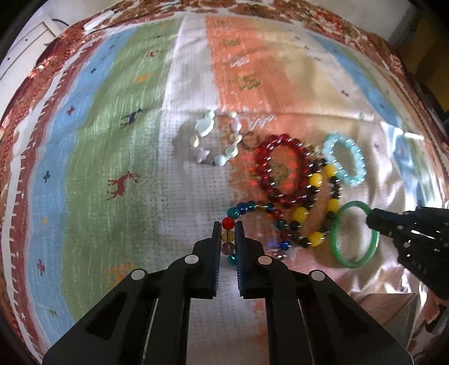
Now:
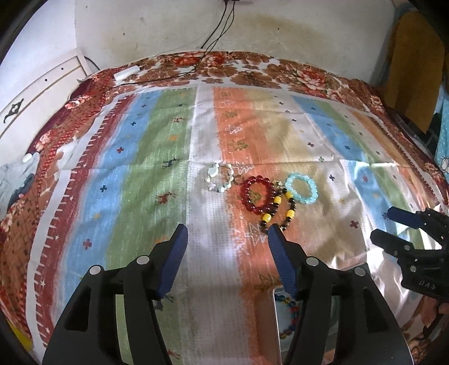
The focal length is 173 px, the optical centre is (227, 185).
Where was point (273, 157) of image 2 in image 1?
[301, 104]
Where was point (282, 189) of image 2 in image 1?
[321, 160]
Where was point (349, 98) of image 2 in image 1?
[368, 50]
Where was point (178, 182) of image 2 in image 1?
[143, 151]
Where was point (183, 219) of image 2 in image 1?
[154, 225]
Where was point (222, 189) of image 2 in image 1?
[222, 159]
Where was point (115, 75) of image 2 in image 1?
[85, 25]
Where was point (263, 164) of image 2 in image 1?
[288, 114]
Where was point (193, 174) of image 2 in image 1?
[169, 133]
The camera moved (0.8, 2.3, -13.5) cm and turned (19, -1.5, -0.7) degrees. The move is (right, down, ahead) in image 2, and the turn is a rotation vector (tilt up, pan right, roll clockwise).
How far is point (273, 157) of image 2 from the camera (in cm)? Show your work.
Same point in image 1: (301, 104)
Lens distortion: too large to triangulate
Depth by eye ~ 35.4 cm
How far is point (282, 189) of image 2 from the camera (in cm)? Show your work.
Same point in image 1: (321, 160)
Lens distortion: too large to triangulate
Depth by eye ~ 30.1 cm
